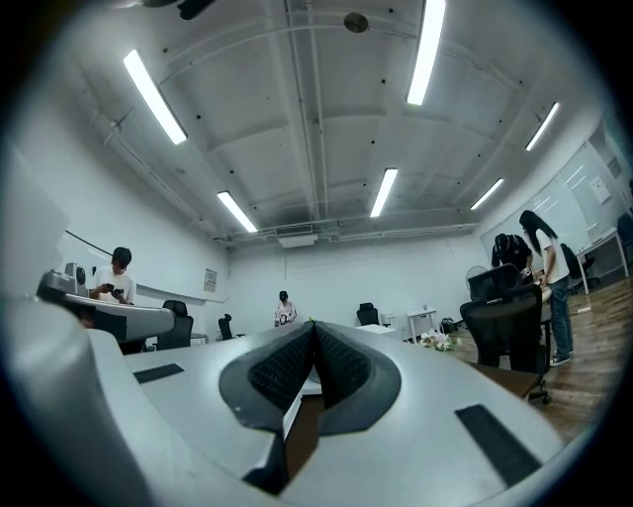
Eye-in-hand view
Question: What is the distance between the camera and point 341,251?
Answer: Somewhere near 429.0cm.

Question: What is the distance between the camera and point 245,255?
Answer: Somewhere near 451.9cm.

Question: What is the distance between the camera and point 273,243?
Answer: Somewhere near 459.6cm.

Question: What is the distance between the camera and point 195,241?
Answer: Somewhere near 312.6cm.

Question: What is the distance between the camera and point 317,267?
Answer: Somewhere near 419.3cm.

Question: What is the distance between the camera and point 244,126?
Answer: Somewhere near 171.6cm.

